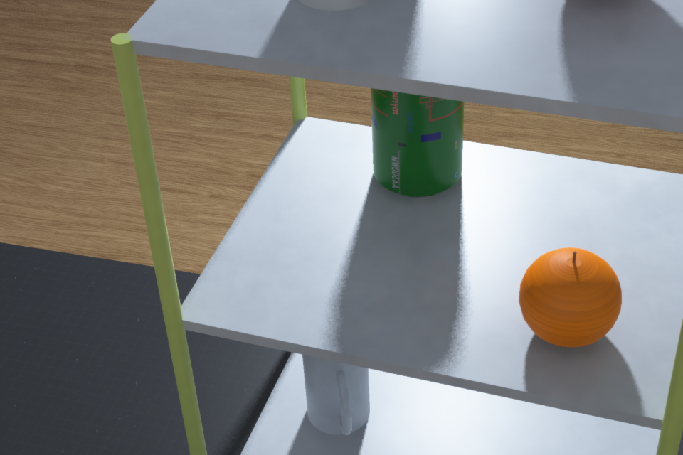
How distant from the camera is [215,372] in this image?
132.0 centimetres

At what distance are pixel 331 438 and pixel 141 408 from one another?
8.48 inches

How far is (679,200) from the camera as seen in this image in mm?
1077

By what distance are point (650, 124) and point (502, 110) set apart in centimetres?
223.6

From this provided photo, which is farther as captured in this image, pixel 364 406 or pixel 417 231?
pixel 364 406

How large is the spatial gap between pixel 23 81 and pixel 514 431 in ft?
7.393

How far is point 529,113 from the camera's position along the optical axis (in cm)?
292.5

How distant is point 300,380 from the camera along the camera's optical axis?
1.290 meters

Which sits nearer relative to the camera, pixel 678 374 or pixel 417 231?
pixel 678 374

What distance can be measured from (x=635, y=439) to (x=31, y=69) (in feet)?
7.772

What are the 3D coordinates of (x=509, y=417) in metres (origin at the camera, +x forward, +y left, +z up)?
(1.237, -0.175, -0.199)

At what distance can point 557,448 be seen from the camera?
1203 mm

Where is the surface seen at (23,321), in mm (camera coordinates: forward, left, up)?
(1397, 374, -111)

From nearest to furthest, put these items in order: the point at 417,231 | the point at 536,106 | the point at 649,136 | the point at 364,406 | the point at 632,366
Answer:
the point at 536,106 < the point at 632,366 < the point at 417,231 < the point at 364,406 < the point at 649,136

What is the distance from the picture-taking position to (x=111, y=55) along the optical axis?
3222 mm

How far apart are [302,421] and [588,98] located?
24.20 inches

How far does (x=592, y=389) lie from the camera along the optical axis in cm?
90.6

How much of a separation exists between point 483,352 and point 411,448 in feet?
0.986

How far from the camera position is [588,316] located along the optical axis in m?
0.895

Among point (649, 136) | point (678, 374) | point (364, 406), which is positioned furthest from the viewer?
point (649, 136)

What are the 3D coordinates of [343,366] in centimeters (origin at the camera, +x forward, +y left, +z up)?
(116.6, -0.2, -13.7)

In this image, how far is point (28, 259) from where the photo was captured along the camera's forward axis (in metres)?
1.484
